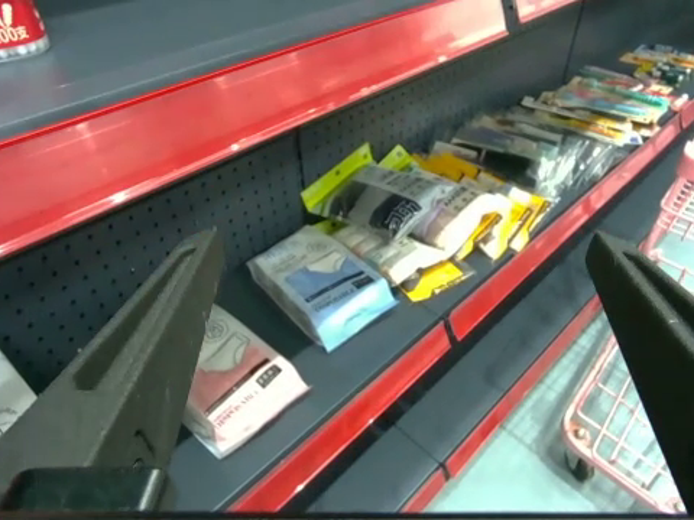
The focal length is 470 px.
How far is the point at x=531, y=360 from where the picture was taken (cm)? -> I'd estimate 103.0 cm.
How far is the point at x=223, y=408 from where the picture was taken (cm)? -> I'd estimate 51.3 cm.
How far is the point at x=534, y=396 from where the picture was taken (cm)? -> I'd estimate 108.7 cm.
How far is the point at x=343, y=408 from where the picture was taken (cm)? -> I'd estimate 55.6 cm.
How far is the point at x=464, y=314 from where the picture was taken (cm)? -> I'd estimate 65.8 cm.
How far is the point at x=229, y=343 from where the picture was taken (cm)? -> I'd estimate 57.5 cm.
